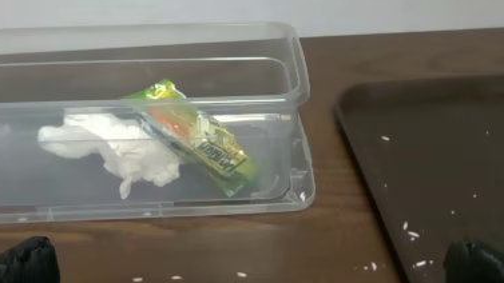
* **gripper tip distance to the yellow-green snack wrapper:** 205 mm.
